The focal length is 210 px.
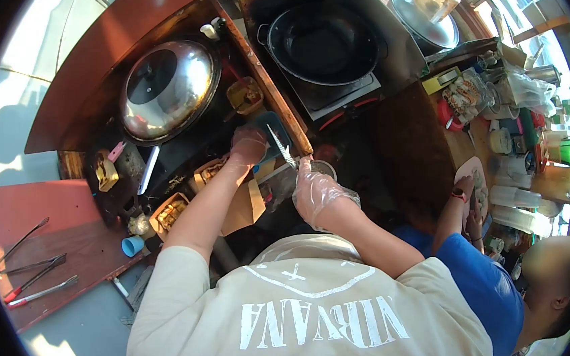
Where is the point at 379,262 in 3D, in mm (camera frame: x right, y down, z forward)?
(163, 147, 313)

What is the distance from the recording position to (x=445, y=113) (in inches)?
21.52

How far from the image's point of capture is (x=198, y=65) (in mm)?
434

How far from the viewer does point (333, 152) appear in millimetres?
882

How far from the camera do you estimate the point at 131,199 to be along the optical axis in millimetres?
545

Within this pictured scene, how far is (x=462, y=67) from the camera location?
1.555 ft

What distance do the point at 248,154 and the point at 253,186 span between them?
141 mm

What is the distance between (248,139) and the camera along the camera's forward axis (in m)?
0.495

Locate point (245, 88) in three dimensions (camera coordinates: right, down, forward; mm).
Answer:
(-126, -279, 595)

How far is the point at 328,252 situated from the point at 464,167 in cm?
68.5

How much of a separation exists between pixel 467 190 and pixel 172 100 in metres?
0.963

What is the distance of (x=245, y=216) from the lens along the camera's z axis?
555mm

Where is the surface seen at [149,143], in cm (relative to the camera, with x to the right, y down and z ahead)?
(-33.1, -8.4, 42.1)

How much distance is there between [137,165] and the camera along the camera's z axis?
527 mm

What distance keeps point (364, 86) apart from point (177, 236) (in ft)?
2.200

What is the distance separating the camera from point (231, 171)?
442mm
